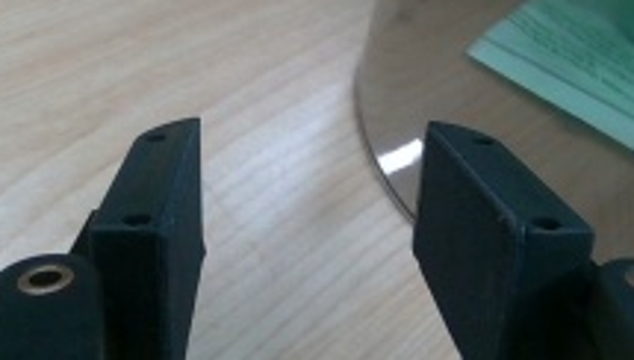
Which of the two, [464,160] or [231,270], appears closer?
[464,160]

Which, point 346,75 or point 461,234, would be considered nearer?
point 461,234

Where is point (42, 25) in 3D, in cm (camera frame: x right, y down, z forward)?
(-9.2, -5.2, 20.4)

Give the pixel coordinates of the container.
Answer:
(514, 22)

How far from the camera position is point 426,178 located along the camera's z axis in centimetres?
11.0

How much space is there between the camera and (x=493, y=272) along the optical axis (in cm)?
8.2

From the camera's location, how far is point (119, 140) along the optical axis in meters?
0.18

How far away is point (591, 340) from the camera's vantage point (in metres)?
0.07

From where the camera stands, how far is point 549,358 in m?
0.08

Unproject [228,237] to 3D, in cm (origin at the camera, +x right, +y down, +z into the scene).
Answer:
(-2.4, 1.5, 17.3)

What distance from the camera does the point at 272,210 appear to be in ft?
0.59

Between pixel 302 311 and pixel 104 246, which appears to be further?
pixel 302 311

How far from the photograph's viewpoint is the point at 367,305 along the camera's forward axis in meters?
0.17

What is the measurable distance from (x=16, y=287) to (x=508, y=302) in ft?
0.19

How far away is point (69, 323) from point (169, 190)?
2.5 cm

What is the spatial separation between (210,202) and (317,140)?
40mm

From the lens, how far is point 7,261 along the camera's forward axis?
0.16 metres
